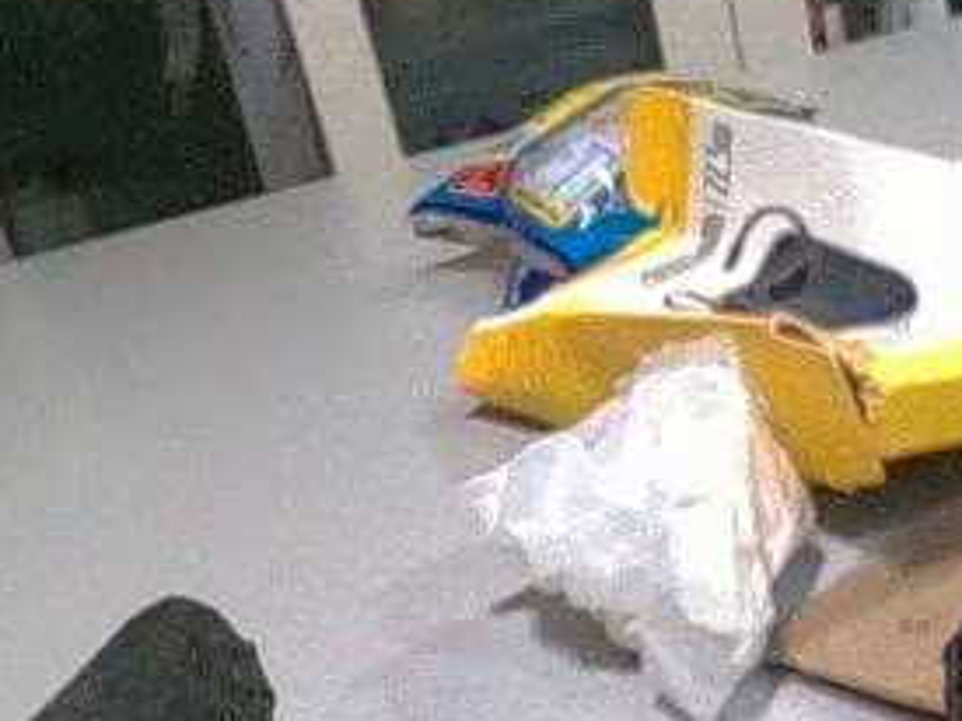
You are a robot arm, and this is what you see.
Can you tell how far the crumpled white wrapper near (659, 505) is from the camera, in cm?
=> 25.1
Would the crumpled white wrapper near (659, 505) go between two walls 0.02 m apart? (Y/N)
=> N.
